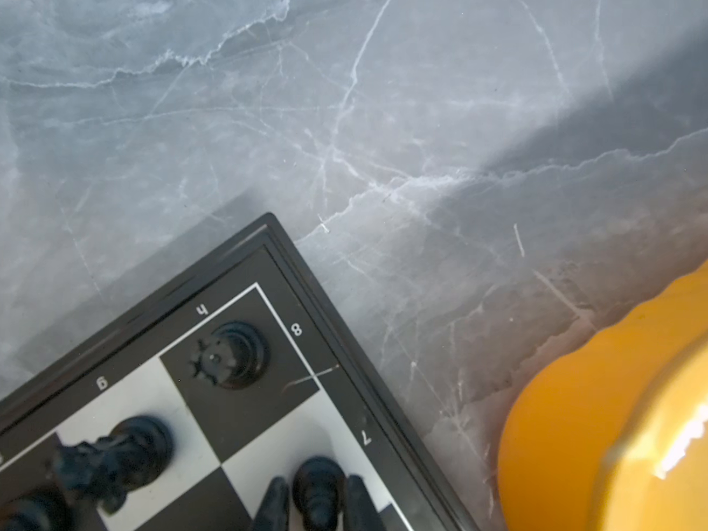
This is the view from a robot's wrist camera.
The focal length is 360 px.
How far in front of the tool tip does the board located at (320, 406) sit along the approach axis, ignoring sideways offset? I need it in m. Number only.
0.020
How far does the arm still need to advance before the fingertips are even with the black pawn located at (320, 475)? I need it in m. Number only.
0.006
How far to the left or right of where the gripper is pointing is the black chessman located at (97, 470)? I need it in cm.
4.8 left
